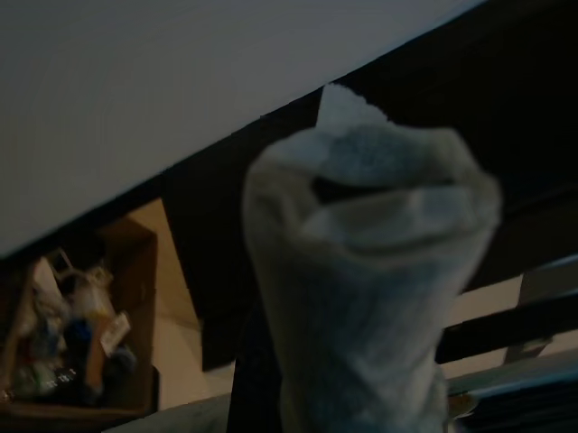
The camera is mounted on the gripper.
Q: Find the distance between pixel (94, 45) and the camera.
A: The camera is 27.7 cm from pixel (94, 45).
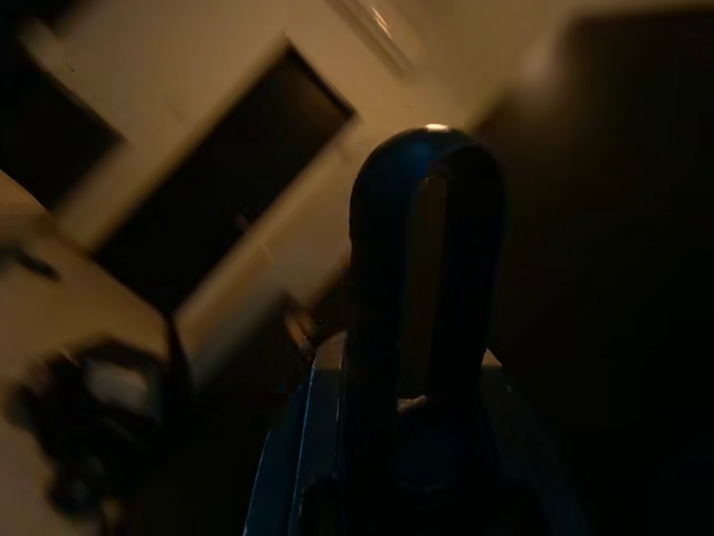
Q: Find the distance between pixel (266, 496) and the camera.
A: The camera is 6.6 cm from pixel (266, 496).
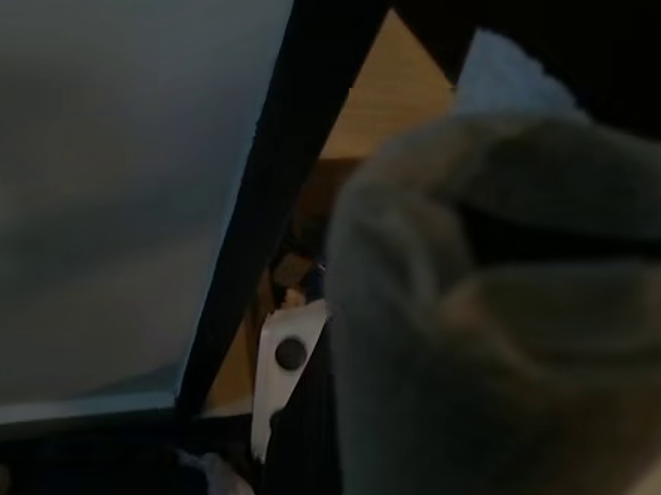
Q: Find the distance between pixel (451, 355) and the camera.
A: The camera is 7.7 cm from pixel (451, 355).
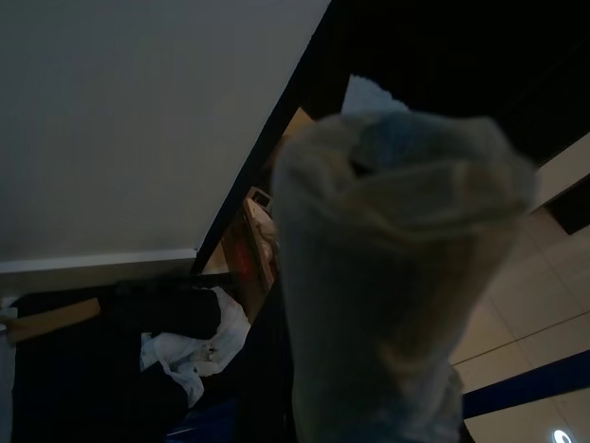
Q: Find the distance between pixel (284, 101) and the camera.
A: The camera is 47.0 cm from pixel (284, 101).
